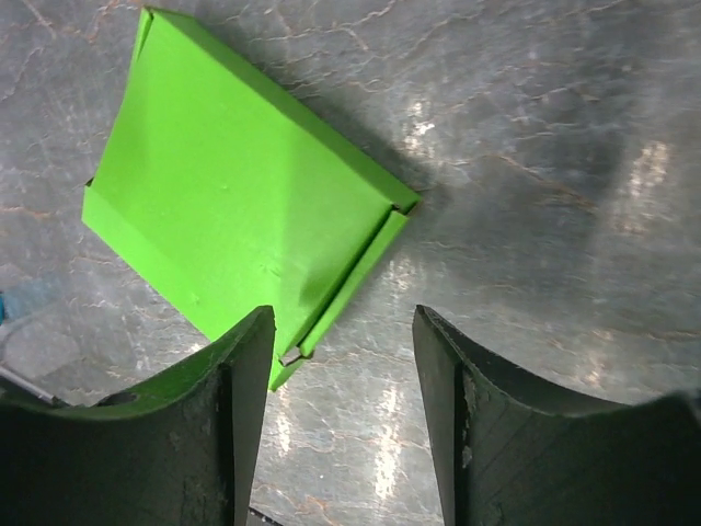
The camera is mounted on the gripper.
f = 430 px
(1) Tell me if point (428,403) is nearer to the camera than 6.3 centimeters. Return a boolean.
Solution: false
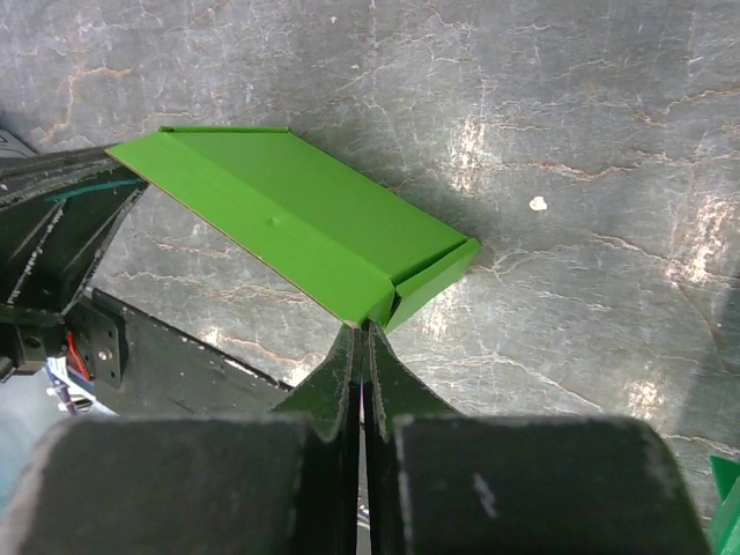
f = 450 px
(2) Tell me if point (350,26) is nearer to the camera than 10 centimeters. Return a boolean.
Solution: false
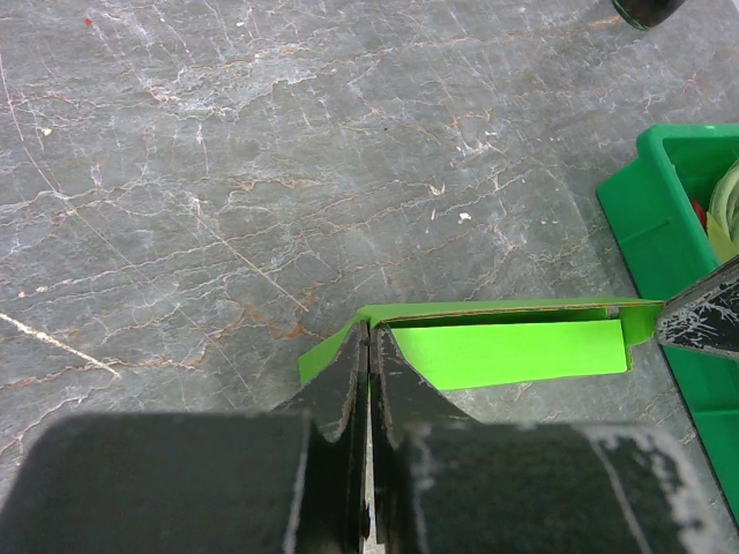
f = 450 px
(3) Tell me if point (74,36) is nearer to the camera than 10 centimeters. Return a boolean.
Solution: false
